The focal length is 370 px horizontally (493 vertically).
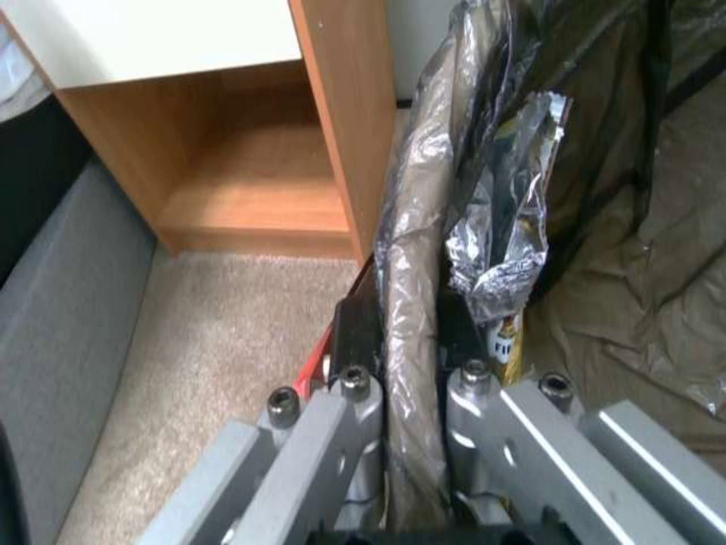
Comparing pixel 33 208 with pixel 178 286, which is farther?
pixel 178 286

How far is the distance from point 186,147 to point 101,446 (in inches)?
17.72

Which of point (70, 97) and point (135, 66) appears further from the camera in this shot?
point (70, 97)

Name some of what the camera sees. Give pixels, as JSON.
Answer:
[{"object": "foil snack wrapper", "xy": [503, 242]}]

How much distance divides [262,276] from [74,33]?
376 mm

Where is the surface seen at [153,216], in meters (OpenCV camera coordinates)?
(-0.402, -0.088, 0.713)

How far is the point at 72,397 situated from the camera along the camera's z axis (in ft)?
1.824

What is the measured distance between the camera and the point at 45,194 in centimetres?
54.2

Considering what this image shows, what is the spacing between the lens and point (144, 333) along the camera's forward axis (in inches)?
27.05

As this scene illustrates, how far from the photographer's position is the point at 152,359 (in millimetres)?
661

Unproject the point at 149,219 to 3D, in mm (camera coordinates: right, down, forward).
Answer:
(-403, -82, 700)

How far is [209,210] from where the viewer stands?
2.330 ft

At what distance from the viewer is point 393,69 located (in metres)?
0.754

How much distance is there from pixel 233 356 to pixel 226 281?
12.8 centimetres

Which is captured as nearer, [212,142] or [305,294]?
[305,294]

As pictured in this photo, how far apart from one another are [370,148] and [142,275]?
0.467 meters

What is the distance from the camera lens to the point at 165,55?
0.419m

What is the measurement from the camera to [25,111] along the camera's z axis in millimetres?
506
